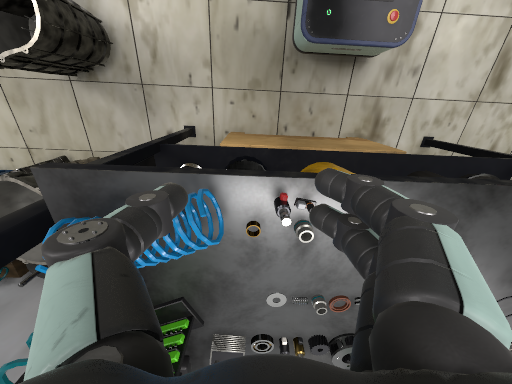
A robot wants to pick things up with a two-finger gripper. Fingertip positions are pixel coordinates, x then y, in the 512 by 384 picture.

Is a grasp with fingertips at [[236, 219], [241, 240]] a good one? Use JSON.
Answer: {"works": false, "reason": "misses"}

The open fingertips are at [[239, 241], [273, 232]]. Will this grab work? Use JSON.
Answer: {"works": false, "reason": "slips"}

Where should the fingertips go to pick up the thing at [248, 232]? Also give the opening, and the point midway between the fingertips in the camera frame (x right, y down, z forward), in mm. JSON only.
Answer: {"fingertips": [[241, 227], [265, 227]], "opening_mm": 55, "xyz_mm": [-6, 80, 434]}

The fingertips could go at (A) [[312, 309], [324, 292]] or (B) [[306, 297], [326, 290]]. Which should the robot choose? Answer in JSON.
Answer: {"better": "A", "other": "misses"}

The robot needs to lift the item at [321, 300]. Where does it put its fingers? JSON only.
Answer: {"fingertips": [[308, 303], [328, 298]]}

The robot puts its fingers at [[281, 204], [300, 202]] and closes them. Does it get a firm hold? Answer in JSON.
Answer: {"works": false, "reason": "slips"}

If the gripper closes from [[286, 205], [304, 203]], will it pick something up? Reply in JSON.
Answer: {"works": false, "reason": "finger_hits_object"}

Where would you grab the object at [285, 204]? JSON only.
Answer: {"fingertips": [[272, 212], [293, 206]]}

